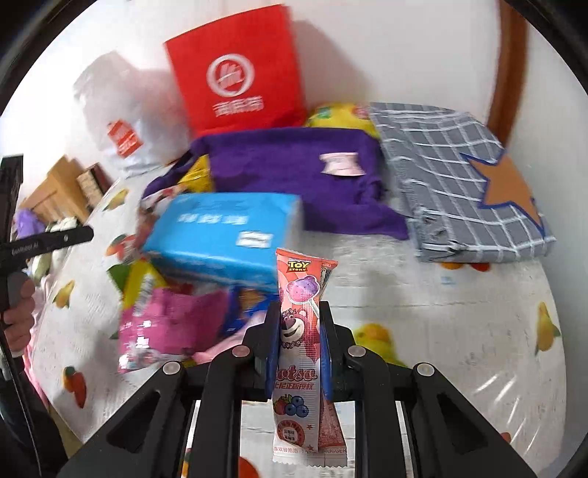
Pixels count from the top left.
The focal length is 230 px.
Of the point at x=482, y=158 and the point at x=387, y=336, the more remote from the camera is the point at x=482, y=158.
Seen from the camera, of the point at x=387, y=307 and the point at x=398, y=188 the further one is the point at x=398, y=188.
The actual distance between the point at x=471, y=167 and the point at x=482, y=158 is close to four centimetres.
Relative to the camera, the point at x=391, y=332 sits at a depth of eighteen centimetres.
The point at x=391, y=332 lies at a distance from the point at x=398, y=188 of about eighteen centimetres.
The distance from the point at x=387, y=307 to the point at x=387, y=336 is three centimetres.
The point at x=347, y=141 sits thirty-four centimetres from the camera.
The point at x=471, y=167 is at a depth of twenty-seven centimetres.
